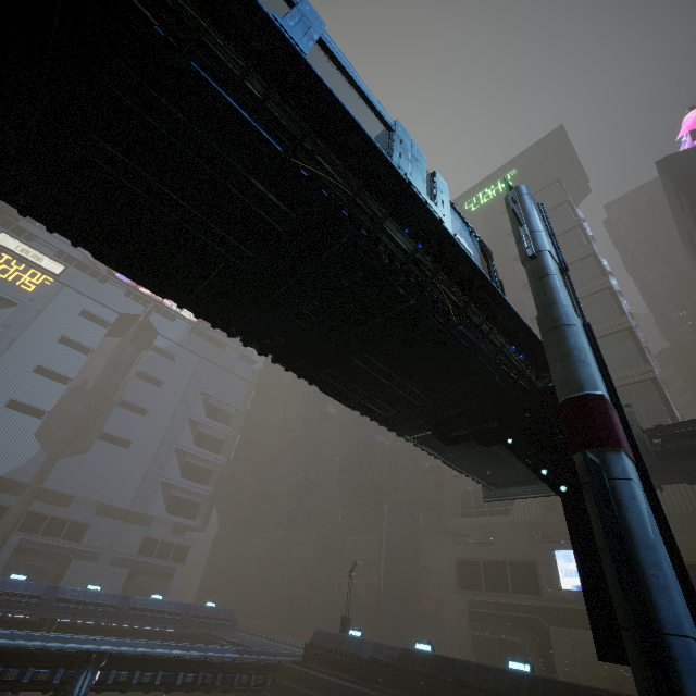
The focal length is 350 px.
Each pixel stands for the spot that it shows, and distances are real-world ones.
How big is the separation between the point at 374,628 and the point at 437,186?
44270mm

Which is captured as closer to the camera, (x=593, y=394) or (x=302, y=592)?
(x=593, y=394)

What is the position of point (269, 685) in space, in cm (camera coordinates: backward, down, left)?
(-2459, 2386, 557)

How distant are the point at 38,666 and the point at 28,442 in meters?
44.0

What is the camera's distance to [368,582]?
3941 cm

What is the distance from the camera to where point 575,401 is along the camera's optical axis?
678 centimetres

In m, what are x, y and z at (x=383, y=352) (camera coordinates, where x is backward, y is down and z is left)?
(-8.10, 0.11, -0.82)

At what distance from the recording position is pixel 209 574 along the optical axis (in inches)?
2505

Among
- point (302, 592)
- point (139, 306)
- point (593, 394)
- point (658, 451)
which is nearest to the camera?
point (593, 394)

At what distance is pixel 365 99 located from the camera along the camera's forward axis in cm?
729

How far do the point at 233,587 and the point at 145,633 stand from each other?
29537 mm

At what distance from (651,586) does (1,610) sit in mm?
41203

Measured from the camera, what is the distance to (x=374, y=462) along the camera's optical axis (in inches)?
1799

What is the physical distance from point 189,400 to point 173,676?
172 ft

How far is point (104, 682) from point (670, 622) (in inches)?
1077

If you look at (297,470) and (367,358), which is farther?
(297,470)

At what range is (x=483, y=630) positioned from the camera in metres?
30.5

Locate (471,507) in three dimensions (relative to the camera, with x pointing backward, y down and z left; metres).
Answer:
(-37.44, 17.14, -13.28)

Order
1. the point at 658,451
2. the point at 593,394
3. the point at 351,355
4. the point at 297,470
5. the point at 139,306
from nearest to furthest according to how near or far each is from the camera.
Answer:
1. the point at 593,394
2. the point at 351,355
3. the point at 658,451
4. the point at 297,470
5. the point at 139,306

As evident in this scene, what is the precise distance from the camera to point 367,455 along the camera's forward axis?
46969 millimetres

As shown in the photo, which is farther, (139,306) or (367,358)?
(139,306)

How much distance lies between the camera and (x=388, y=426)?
11.2 metres

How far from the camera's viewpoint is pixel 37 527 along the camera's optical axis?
1881 inches
